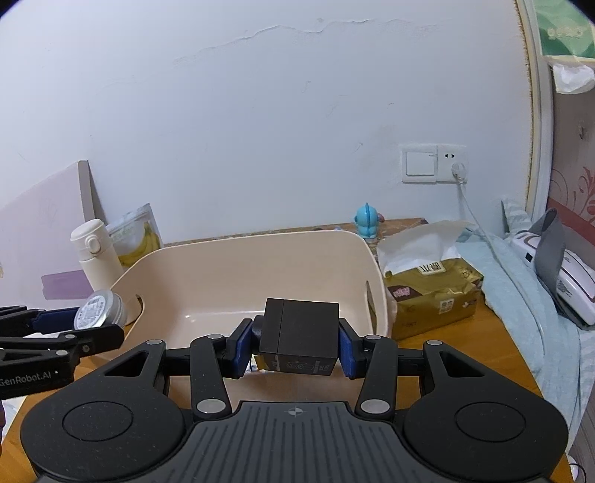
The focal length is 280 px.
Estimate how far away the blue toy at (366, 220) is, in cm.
53.8
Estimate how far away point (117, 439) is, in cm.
3.9
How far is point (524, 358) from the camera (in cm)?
23.6
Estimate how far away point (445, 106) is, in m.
0.470
